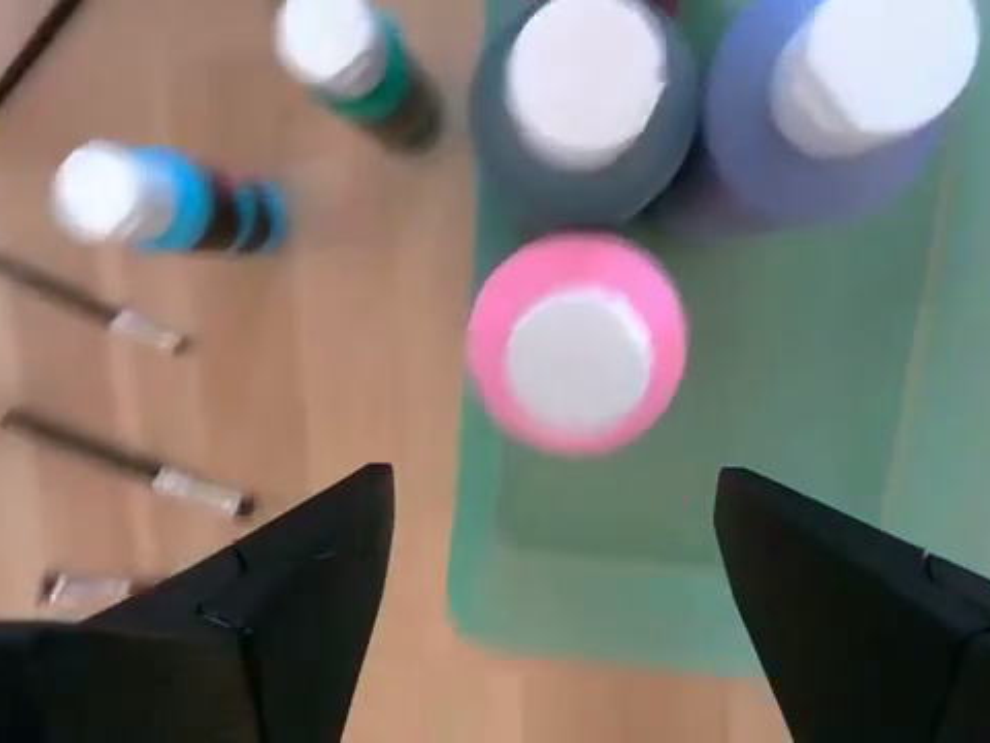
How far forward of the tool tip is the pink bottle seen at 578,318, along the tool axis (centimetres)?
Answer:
Approximately 2.2 cm.
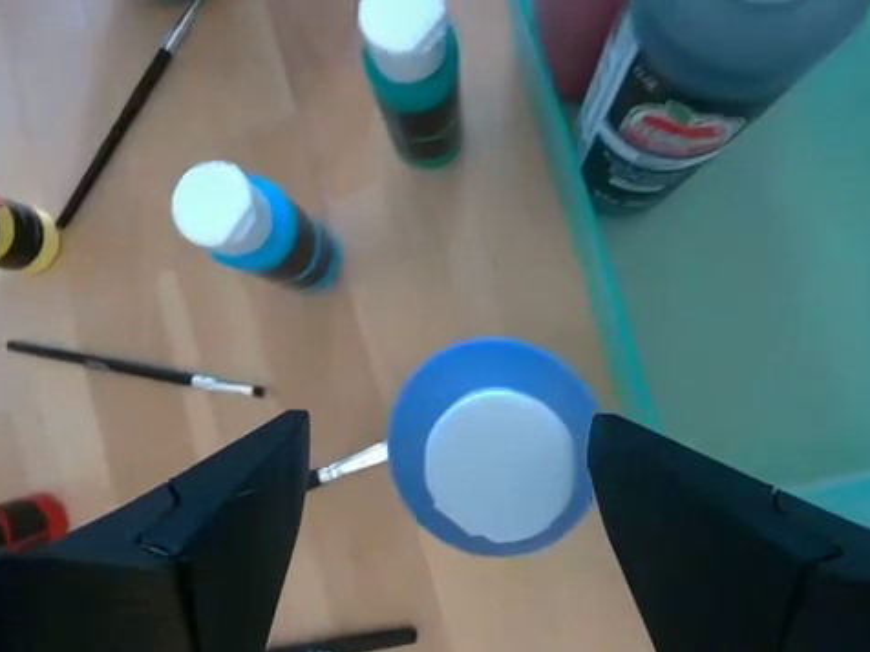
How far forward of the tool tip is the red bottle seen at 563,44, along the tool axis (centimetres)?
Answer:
Approximately 15.1 cm.
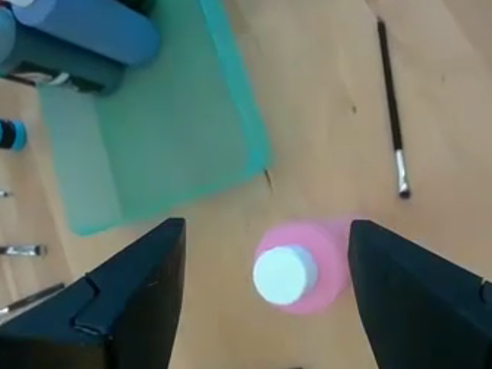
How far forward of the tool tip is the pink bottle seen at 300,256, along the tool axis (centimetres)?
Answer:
Approximately 10.1 cm.
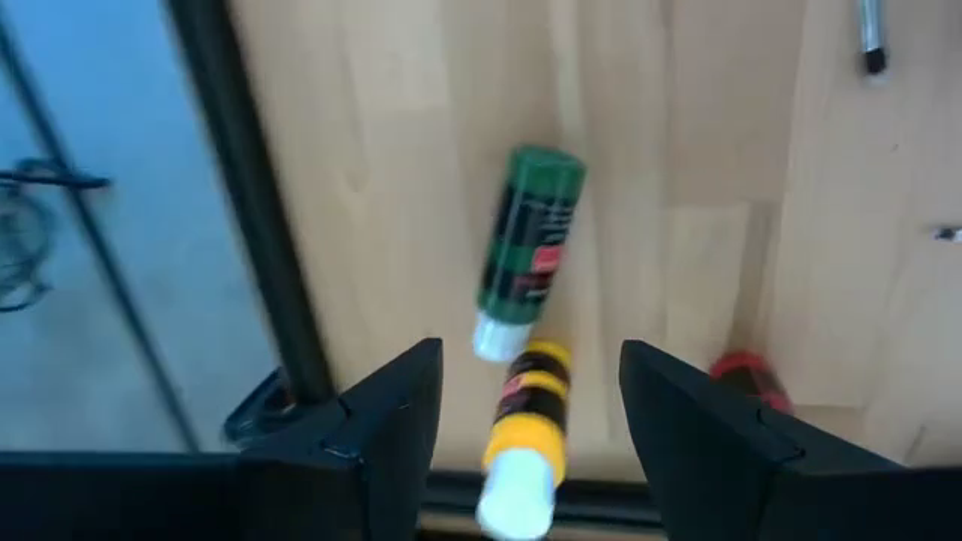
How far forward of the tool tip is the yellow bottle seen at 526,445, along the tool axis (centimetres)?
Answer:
Approximately 6.2 cm.
